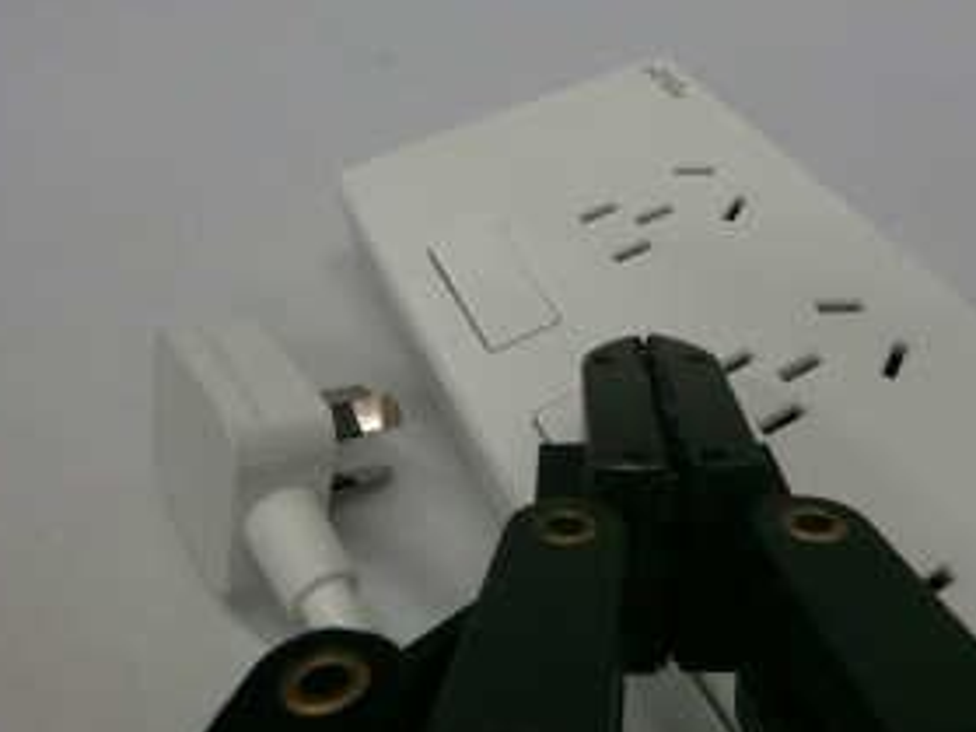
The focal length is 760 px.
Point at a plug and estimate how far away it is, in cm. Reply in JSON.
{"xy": [250, 429], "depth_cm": 10.6}
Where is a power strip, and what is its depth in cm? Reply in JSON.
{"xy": [603, 218], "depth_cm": 14.8}
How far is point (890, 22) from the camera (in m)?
0.23
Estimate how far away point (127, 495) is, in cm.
14.3
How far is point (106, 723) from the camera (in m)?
0.12
